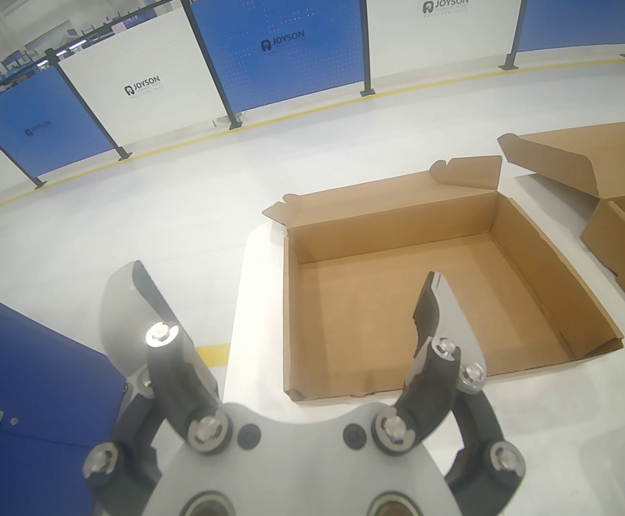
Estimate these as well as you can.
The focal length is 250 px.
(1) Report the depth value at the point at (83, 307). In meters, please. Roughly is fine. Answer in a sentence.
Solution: The point at (83, 307) appears at a camera distance of 1.5 metres.
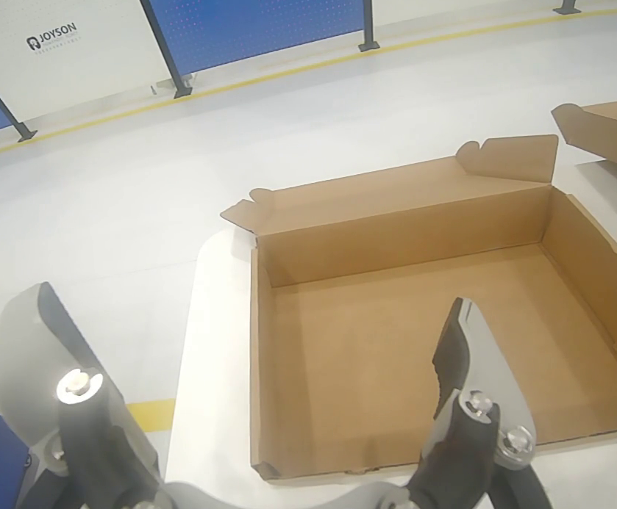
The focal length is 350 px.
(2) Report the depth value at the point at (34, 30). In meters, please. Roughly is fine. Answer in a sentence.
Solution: The point at (34, 30) appears at a camera distance of 2.4 metres.
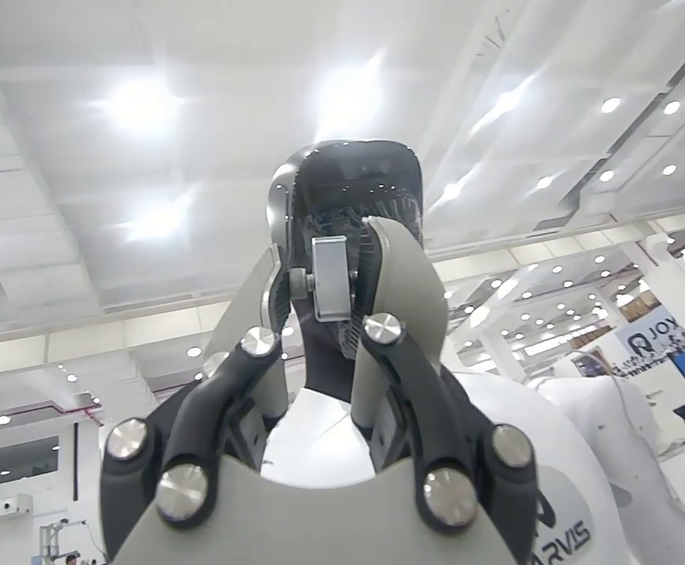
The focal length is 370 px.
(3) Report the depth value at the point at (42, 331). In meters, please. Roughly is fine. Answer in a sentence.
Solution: The point at (42, 331) appears at a camera distance of 4.4 metres.
